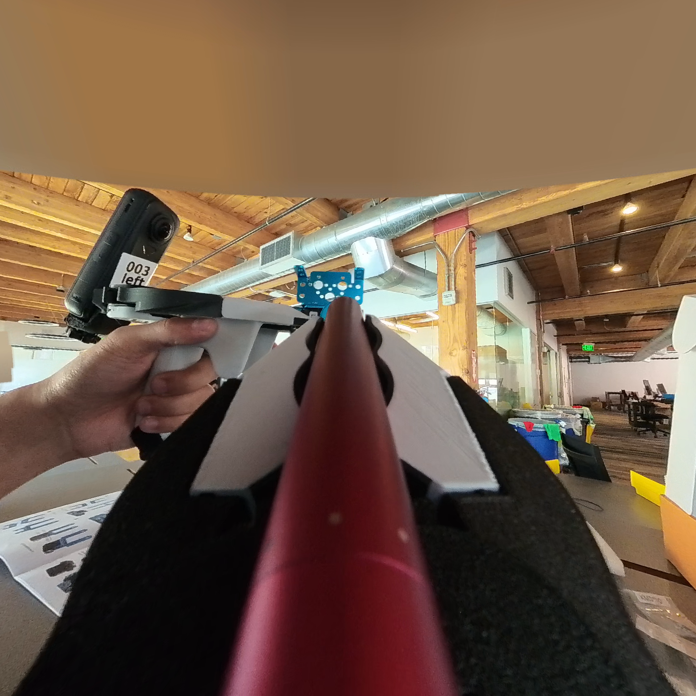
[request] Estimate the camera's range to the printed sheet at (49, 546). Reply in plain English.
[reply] Approximately 395 mm.
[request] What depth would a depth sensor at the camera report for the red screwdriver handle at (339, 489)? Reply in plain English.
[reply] Estimated at 53 mm.
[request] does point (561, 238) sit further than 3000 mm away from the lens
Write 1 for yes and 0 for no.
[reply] 1
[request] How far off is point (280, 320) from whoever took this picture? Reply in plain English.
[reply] Roughly 212 mm from the viewpoint.
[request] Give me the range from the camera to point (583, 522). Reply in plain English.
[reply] Roughly 57 mm from the viewpoint.
